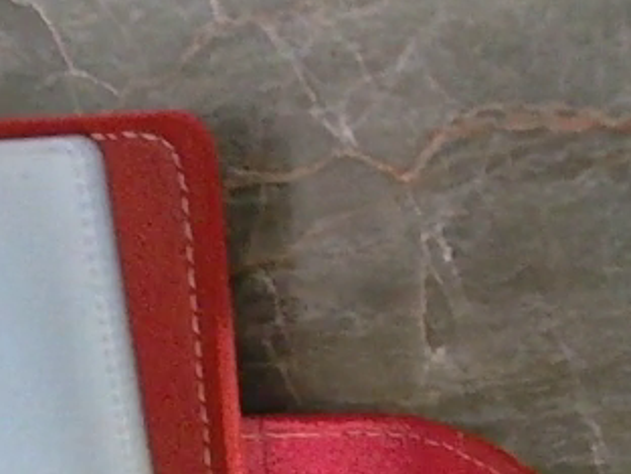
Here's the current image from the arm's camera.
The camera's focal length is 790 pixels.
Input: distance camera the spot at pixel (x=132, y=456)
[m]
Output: About 0.101 m
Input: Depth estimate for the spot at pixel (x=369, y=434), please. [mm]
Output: About 105 mm
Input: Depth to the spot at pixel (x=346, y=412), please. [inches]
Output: About 4.2 in
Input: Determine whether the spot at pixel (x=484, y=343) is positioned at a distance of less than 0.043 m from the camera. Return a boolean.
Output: False
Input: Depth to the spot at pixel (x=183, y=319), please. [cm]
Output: About 9.5 cm
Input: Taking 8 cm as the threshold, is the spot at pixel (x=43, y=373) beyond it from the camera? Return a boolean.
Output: True
